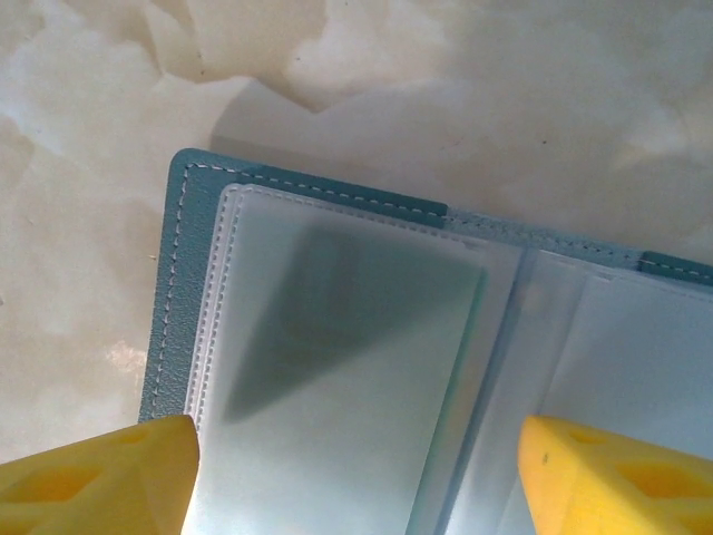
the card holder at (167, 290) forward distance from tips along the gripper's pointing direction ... 16 mm
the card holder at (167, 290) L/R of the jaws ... Left
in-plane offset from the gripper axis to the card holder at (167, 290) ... 42 mm left, then 27 mm up
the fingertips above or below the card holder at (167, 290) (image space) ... Below
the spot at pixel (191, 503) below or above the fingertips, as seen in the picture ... Below
